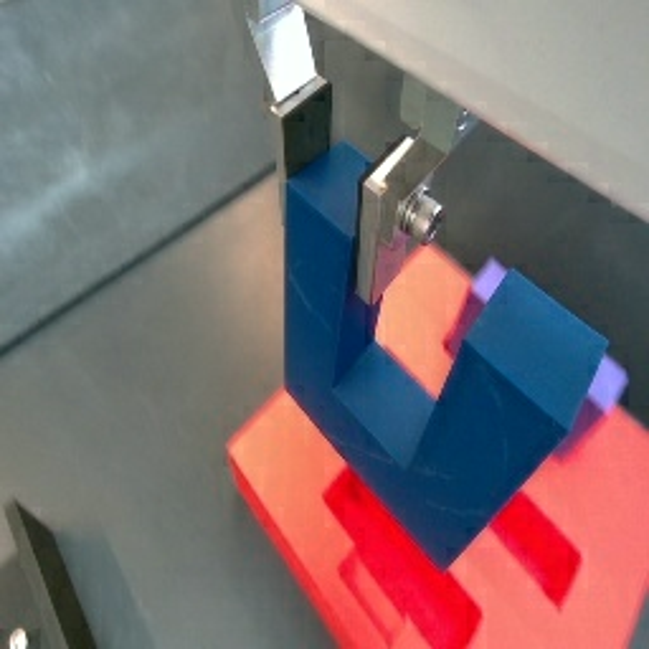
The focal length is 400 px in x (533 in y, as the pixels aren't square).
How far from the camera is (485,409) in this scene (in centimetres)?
11.1

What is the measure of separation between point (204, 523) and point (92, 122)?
316 millimetres

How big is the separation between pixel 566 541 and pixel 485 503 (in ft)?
0.595

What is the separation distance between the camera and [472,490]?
0.415 feet

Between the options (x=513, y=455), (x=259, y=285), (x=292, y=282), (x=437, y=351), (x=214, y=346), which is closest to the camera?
(x=513, y=455)

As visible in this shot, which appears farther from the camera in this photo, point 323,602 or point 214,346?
point 214,346

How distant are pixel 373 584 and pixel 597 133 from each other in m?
0.234

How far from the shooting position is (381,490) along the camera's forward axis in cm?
17.1

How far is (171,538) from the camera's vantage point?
0.964 feet

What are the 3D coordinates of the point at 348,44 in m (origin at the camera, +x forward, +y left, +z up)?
(0.452, -0.036, 0.242)

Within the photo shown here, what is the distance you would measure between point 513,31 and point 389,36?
0.96 inches

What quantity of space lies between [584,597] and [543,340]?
20.2 cm

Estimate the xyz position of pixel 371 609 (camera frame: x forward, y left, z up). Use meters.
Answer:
(0.237, -0.033, -0.129)

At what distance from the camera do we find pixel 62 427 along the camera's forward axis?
33.1cm

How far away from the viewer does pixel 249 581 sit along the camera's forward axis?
0.927ft

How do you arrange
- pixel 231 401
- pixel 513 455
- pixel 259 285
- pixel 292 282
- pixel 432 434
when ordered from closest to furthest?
pixel 513 455
pixel 432 434
pixel 292 282
pixel 231 401
pixel 259 285

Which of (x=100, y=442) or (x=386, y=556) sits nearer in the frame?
(x=386, y=556)

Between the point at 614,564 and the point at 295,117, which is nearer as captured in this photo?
the point at 295,117

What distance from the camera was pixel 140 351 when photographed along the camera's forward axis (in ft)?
1.207

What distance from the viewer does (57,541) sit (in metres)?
0.290

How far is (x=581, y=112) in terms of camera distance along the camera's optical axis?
6.1 cm

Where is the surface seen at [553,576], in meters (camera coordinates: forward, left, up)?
(0.267, -0.161, -0.129)

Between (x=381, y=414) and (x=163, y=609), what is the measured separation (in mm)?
209
